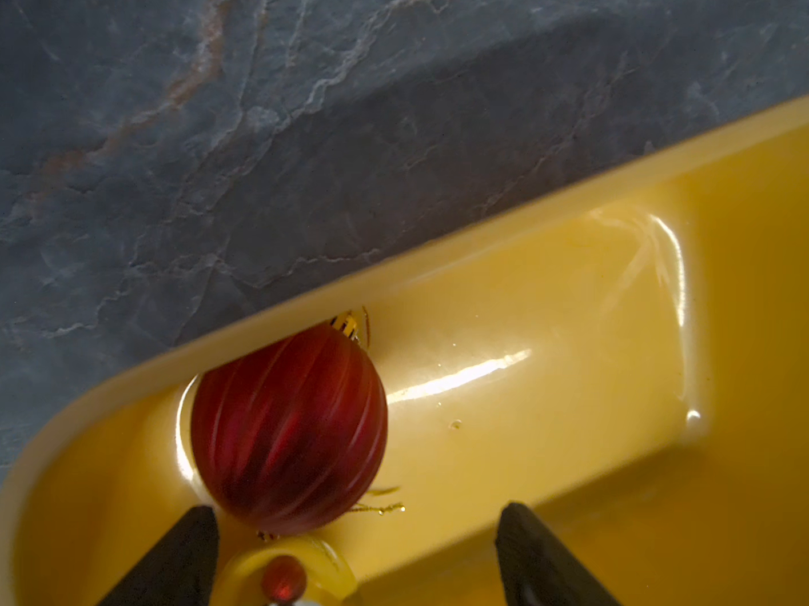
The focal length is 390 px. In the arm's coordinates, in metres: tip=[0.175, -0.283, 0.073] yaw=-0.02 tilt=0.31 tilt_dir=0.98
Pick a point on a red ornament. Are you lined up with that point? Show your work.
Red ornament: at (284, 573)
Going straight down, the gripper lands at: (345, 510)
Gap right in the image: about -0.017 m
Gap up in the image: about -0.037 m
Image right, in the arm's axes = (cos(yaw), sin(yaw)) = (cos(-0.02), sin(-0.02)) = (1.000, -0.020)
Image up, in the arm's axes = (-sin(yaw), cos(yaw)) = (0.020, 1.000)
Move = gap right * image right + gap up * image up = -0.017 * (1.000, -0.020) + (-0.037) * (0.020, 1.000) = (-0.018, -0.037) m
New position = tip + move = (0.175, -0.283) + (-0.018, -0.037) = (0.157, -0.320) m
Distance to move = sqrt((-0.018)^2 + (-0.037)^2) = 0.041 m
Lined up (within 0.02 m)? 0.041 >= 0.02, so no
